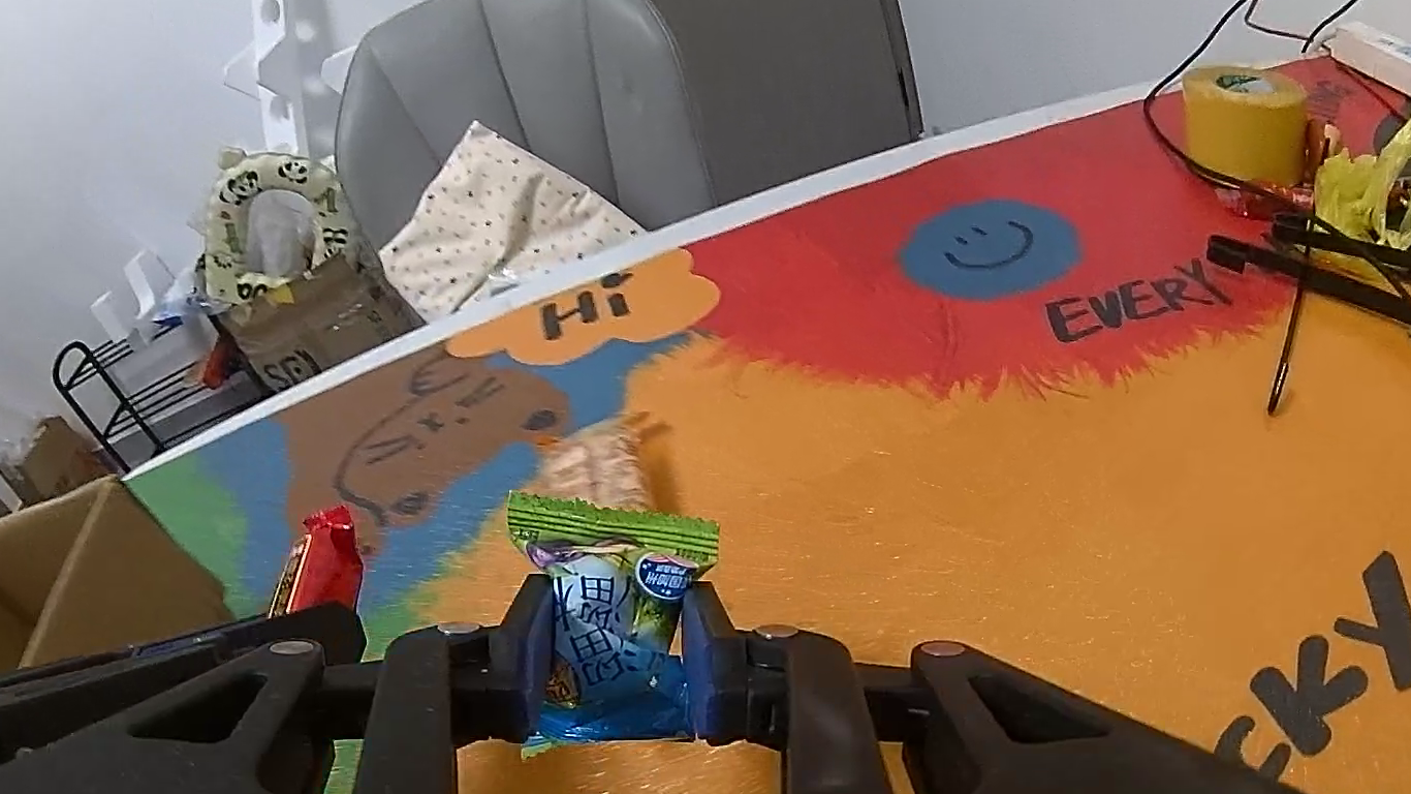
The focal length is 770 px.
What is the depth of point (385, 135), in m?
0.907
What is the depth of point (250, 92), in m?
1.521
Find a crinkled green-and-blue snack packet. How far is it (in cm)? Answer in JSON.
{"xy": [623, 570], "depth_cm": 13.6}
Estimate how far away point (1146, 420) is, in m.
0.232
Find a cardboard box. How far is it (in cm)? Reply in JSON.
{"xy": [77, 575], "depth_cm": 22.0}
